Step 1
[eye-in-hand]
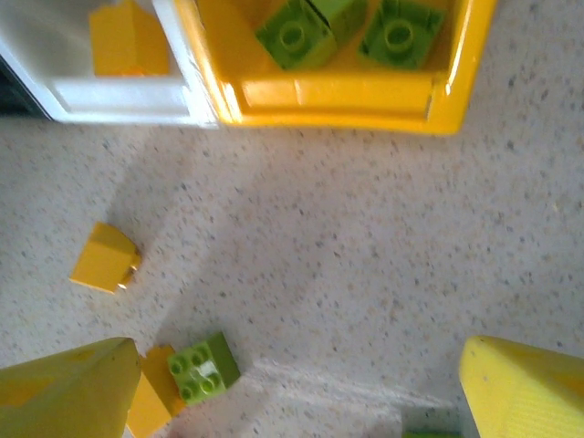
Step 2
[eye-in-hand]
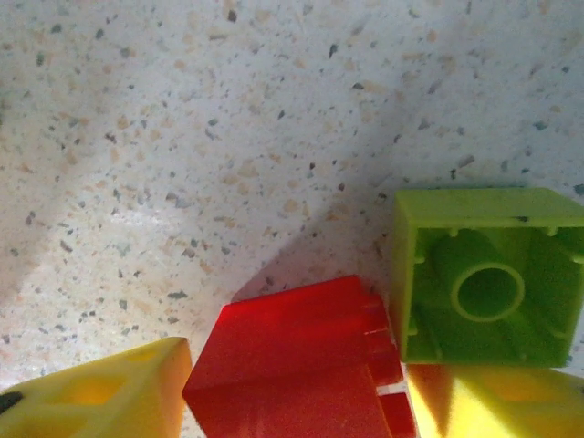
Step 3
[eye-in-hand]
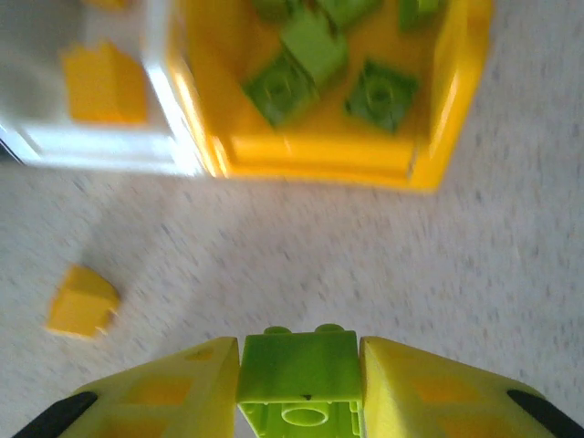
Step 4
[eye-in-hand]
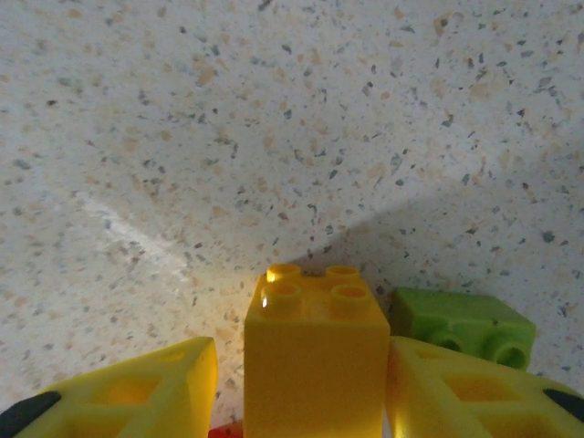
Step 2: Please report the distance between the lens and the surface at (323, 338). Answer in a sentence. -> I'd estimate 2.9 inches.
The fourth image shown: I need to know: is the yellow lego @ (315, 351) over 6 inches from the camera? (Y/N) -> N
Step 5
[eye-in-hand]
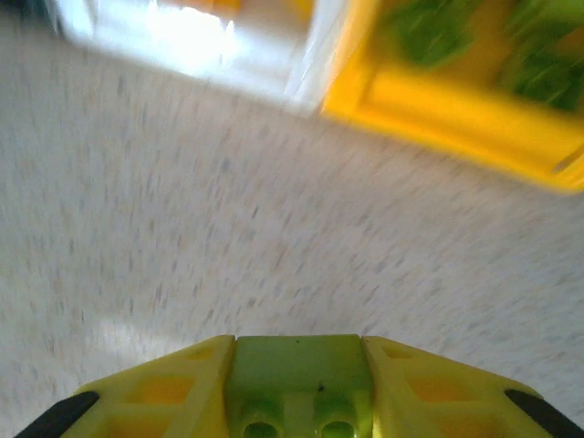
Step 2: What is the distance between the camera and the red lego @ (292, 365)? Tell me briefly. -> Roughly 2.7 inches.
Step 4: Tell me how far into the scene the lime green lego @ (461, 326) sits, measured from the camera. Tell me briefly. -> 3.5 inches or so.
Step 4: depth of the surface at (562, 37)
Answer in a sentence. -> Its depth is about 3.7 inches.
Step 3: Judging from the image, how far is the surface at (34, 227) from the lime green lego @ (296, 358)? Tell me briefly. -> About 9.7 inches.
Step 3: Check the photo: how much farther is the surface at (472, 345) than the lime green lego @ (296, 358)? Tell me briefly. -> Something like 4.2 inches.
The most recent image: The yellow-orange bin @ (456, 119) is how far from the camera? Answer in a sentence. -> The depth is 5.7 inches.
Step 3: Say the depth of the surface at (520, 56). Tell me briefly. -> Around 7.5 inches.
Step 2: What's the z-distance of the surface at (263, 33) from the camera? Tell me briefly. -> Roughly 2.9 inches from the viewpoint.
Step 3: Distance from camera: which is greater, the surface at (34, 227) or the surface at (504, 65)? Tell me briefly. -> the surface at (34, 227)
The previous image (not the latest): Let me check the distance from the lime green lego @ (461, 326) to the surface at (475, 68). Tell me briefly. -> 2.7 inches or so.
